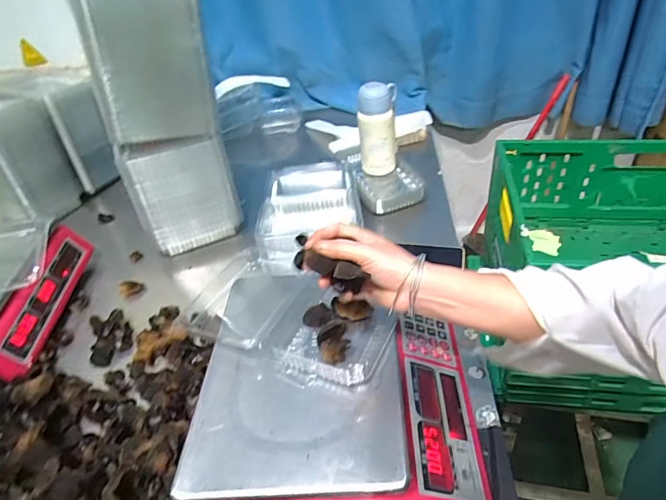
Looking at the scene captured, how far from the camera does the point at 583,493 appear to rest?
3.463ft

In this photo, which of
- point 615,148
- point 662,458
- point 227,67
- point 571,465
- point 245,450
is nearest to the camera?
point 662,458

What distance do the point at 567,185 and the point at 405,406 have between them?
2.221 feet

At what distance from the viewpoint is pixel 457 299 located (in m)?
0.415

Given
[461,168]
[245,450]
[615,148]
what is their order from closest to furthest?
[245,450] < [615,148] < [461,168]

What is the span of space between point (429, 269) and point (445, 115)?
106.4 centimetres

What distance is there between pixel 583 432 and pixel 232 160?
4.280 feet

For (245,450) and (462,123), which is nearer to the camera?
(245,450)

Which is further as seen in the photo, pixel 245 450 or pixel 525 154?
pixel 525 154

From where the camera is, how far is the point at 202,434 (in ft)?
1.507

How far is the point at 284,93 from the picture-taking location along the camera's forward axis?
1.419m

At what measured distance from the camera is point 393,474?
40.9 centimetres

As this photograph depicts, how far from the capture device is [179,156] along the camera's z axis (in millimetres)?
781

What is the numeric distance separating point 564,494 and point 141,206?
1.166m

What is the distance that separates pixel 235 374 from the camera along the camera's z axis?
1.667 ft

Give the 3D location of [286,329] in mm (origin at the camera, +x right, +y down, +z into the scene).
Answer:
(-56, 97, 552)

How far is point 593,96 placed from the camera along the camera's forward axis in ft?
3.942

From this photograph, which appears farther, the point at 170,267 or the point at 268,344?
the point at 170,267

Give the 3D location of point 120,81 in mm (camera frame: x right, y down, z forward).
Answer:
(-319, -255, 694)

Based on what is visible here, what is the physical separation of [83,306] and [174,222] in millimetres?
207

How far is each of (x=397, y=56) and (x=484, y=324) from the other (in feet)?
3.229

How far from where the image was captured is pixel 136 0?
0.654 metres

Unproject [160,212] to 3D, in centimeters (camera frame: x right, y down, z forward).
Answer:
(-30.6, -6.7, 81.5)
